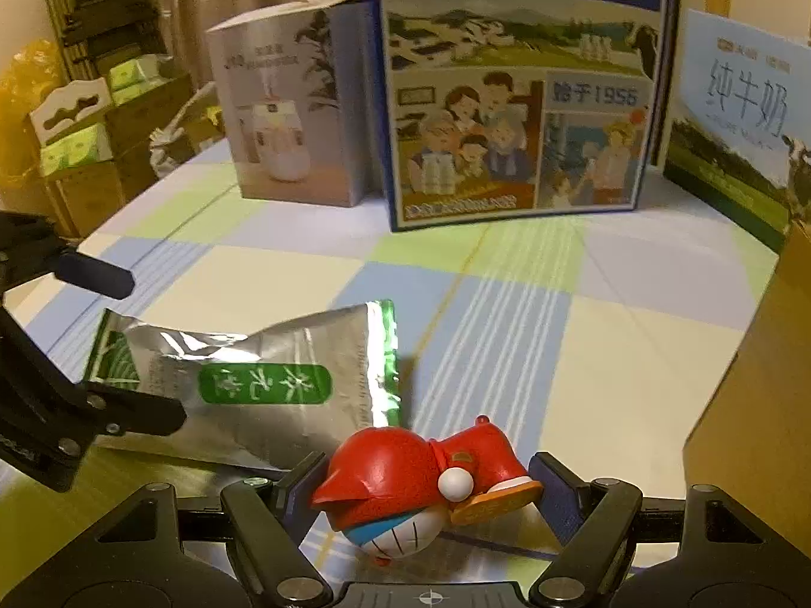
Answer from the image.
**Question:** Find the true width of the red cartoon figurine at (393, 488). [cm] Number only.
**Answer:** 3.2

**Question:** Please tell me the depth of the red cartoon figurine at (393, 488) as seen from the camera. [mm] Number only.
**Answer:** 115

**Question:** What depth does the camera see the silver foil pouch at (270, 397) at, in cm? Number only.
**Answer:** 18.9

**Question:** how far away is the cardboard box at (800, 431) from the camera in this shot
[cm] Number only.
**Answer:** 9.5

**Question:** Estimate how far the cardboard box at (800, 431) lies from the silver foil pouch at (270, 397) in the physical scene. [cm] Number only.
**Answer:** 20.1

